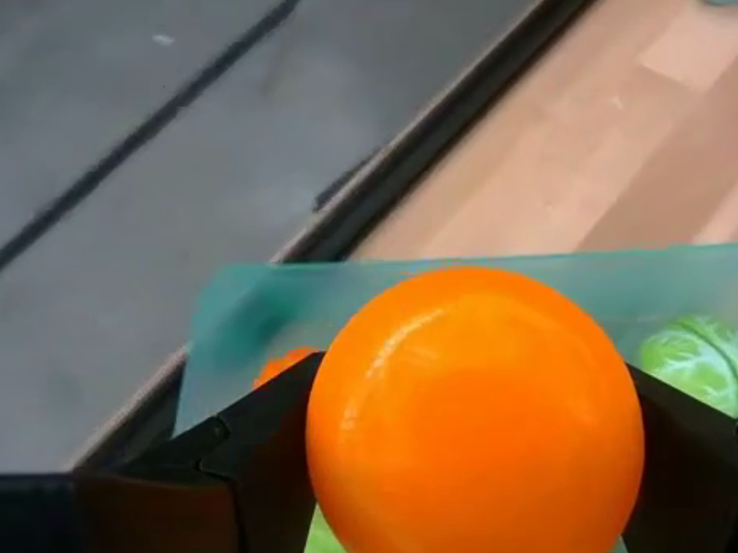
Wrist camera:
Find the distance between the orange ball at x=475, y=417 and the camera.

6.4 cm

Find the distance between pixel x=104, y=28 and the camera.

193.6 cm

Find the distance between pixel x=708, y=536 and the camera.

6.3 cm

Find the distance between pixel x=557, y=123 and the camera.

31.8 cm

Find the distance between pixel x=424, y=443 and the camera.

6.5 cm

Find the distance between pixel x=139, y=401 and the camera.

29.2 cm

